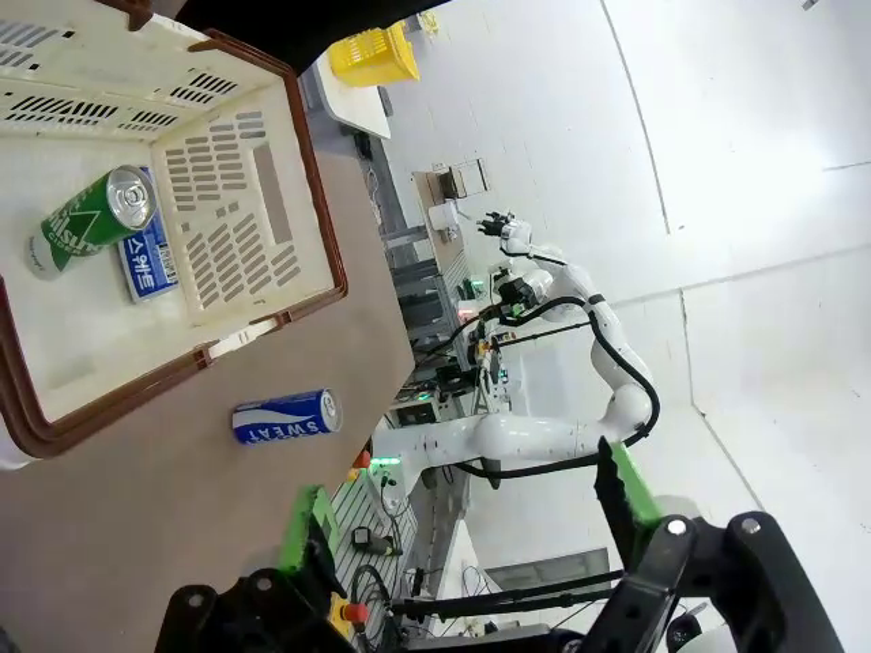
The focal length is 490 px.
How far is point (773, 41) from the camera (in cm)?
292.1
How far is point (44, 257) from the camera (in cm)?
30.4
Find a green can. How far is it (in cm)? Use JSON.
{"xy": [94, 218], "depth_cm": 28.2}
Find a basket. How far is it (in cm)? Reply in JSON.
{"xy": [232, 204], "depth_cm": 49.4}
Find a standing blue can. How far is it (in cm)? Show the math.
Pixel: (286, 418)
Opposite edges: (283, 397), (288, 436)
Span in the image = √((288 - 283)² + (436 - 397)²) = 39 px
Physical span ≈ 4.7 cm
Distance = focal length · physical span / span in the image = 490 · 4.7 / 39 = 59.1 cm
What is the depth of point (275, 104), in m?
0.46
